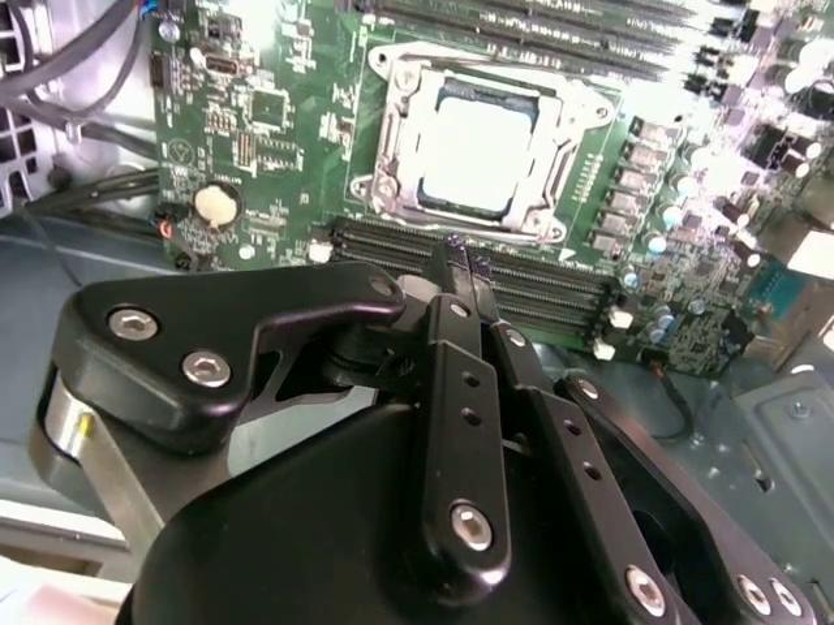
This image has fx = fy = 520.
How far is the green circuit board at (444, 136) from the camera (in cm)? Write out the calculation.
Physical size ≈ 27.8 cm
Edges: (152, 72), (774, 209)
Apparent size = √((774 − 152)² + (209 − 72)²) = 637 px
Depth = focal length × physical size / apparent size = 520 × 27.8 / 637 = 22.7 cm
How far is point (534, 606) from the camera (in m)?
0.064
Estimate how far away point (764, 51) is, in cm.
18.6
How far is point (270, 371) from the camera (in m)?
0.094
